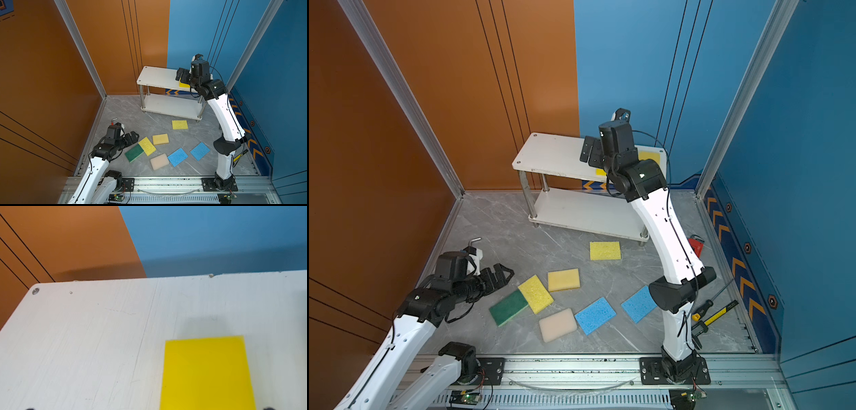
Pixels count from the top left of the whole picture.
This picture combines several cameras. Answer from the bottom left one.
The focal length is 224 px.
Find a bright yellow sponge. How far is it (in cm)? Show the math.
Pixel: (208, 395)
Opposite edges: (161, 393), (254, 400)
Apparent span = sqrt((254 - 161)^2 + (400 - 393)^2) = 93 px
Real span: about 7.0 cm
Depth = focal length * real span / apparent span = 224 * 7.0 / 93 = 16.9 cm
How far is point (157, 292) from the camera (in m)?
0.29
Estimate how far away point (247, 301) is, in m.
0.24
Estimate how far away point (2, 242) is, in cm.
43.5
